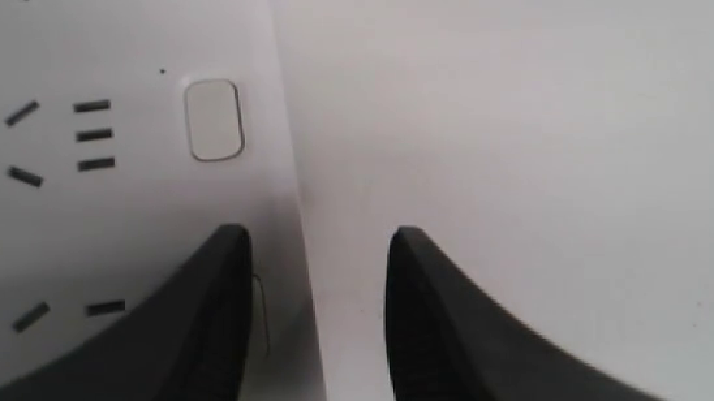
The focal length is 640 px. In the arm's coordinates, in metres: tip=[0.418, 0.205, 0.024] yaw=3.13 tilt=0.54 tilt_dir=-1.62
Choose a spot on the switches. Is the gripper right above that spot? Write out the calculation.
Switches: pixel (261, 313)
Going straight down, the gripper lands at: (315, 299)
Gap right in the image ≈ -0.012 m
Gap up in the image ≈ -0.002 m
Image right, in the arm's axes = (cos(yaw), sin(yaw)) = (cos(3.13), sin(3.13)) = (-1.000, 0.012)
Image up, in the arm's axes = (-sin(yaw), cos(yaw)) = (-0.012, -1.000)
Move = gap right · image right + gap up · image up = -0.012 · (-1.000, 0.012) + (-0.002) · (-0.012, -1.000) = (0.012, 0.002) m
Goal = tip + move = (0.418, 0.205) + (0.012, 0.002) = (0.430, 0.207) m
Length of the move = √(0.012² + 0.002²) = 0.012 m
Lined up (within 0.02 m)? 0.012 < 0.02, so yes
